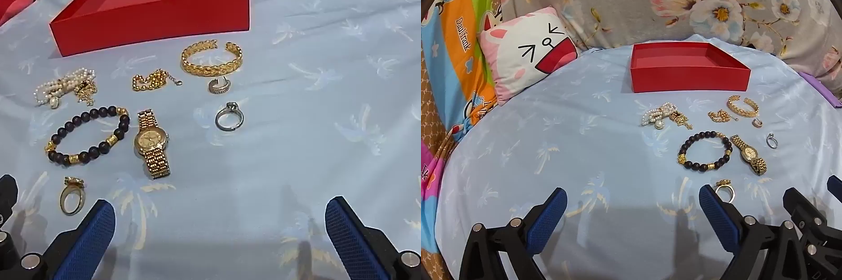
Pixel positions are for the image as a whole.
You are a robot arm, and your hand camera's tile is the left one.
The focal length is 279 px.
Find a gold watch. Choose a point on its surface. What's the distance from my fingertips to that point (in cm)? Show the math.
Where the fingertips would meet: pixel (223, 204), depth ≈ 12.9 cm
Gold watch: pixel (153, 145), depth ≈ 18.0 cm
Forward = object depth - fingertip depth = 18.0 - 12.9 = 5.1 cm
Right of the fingertips ≈ -4.6 cm
Down from the fingertips ≈ -2.5 cm
Straight-line distance = √(forward² + right² + down²) = √(5.1² + (-4.6)² + (-2.5)²) = 7.3 cm
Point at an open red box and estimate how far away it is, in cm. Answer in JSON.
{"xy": [152, 21], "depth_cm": 28.9}
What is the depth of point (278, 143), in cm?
18.2
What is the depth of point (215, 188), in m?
0.16
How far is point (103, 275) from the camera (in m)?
0.12
